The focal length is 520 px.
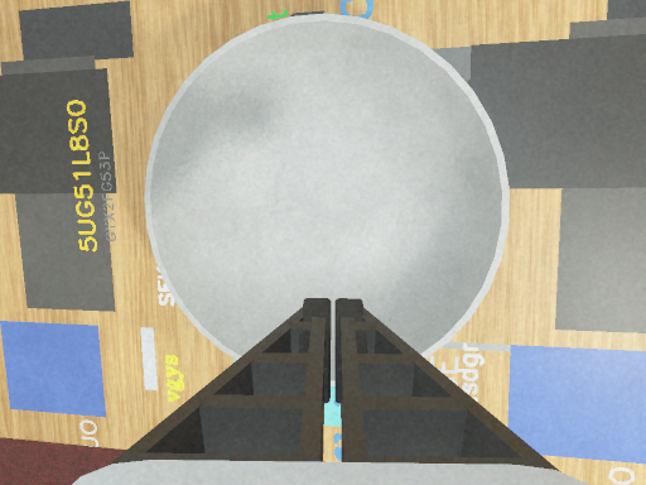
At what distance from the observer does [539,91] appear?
0.254 metres

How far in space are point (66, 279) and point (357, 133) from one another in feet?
0.671

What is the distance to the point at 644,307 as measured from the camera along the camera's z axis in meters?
0.260

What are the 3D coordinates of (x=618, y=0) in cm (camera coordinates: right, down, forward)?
(13.9, -11.3, 24.2)

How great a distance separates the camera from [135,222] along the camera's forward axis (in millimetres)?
309

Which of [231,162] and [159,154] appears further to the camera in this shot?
[231,162]

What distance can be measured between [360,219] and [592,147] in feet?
0.394

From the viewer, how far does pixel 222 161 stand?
27.2 cm

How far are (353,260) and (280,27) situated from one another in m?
0.124

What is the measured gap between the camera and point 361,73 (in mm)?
247

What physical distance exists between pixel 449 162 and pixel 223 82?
11.4cm

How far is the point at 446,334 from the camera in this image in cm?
22.9

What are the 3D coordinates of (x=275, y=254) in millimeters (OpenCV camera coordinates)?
(-26, 7, 289)

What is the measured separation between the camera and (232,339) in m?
0.257

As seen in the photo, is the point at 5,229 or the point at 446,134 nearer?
the point at 446,134

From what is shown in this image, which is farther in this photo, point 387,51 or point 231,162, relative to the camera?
point 231,162

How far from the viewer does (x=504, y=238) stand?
218 millimetres

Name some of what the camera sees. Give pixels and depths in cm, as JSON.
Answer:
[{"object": "bowl", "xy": [326, 185], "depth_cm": 27.9}]
